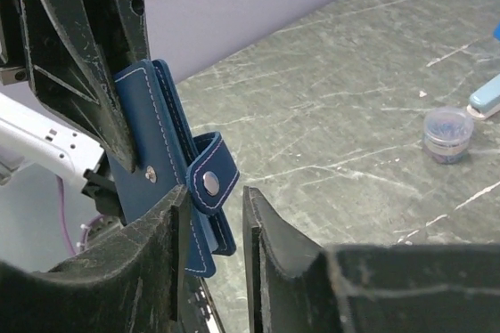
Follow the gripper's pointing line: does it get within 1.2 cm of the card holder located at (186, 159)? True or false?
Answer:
false
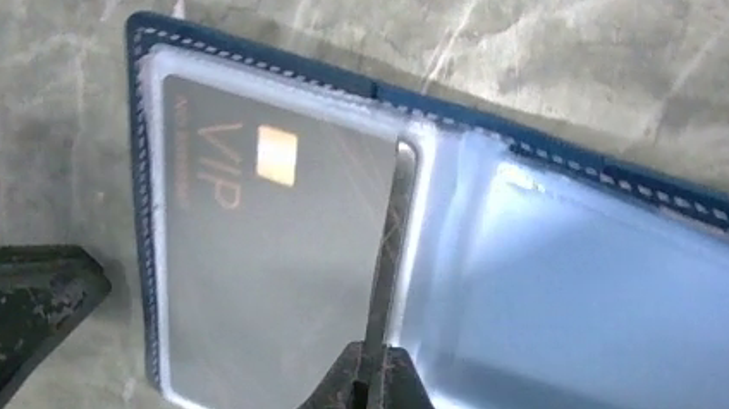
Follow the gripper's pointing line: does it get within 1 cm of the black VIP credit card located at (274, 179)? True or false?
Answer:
false
